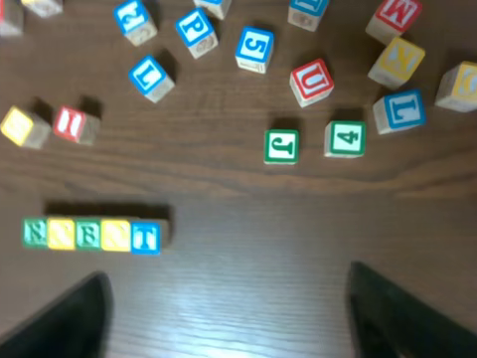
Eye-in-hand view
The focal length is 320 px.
Question: how much do we translate the arm in the plane perpendicular to the gripper's axis to target the red-edged cube at pixel (310,79)
No need to be exact. Use a full sentence.
Answer: Before approaching the red-edged cube at pixel (310,79), the arm must first move 81 millimeters right and 31 millimeters up.

Question: How distant is the blue block at pixel (145,230) from the gripper fingertips? No need to be exact. Use a full sentence.
Answer: The blue block at pixel (145,230) lies roughly 234 millimeters from the fingertips.

Question: From the fingertips, how far forward (along the gripper axis) is the blue-edged block at pixel (255,46)? No need to be exact. Use a full sentence.
Answer: In the gripper's forward direction, the gap from the tips to the blue-edged block at pixel (255,46) measures 254 millimeters.

Question: Project the fingertip-to-red-edged cube at pixel (310,79) vector onto the approach axis: how long is it? No need to be exact. Use a full sentence.
Answer: To be level with the red-edged cube at pixel (310,79), the gripper must still advance 234 millimeters.

Question: Please report the left/right offset of the blue-edged block at pixel (255,46) from the gripper. No need to be exact. Use a full sentence.
Answer: Measured sideways from the fingers, the position of the blue-edged block at pixel (255,46) is 32 millimeters right.

